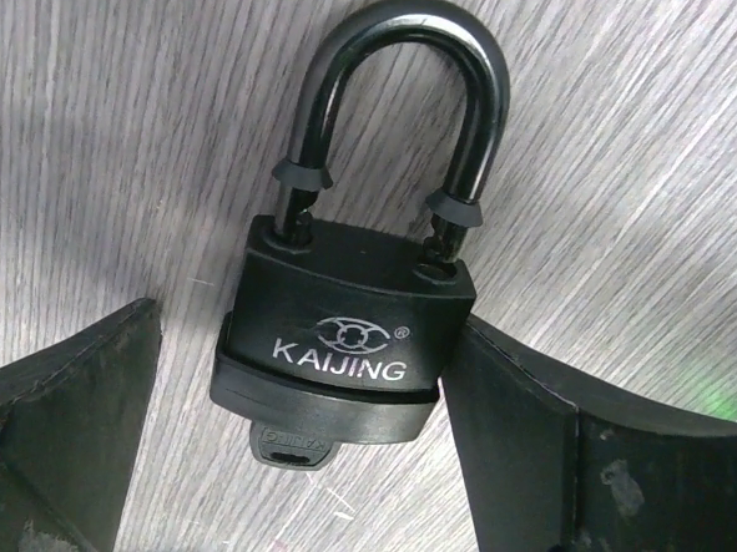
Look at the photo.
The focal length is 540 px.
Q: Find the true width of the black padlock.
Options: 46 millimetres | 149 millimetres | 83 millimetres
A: 46 millimetres
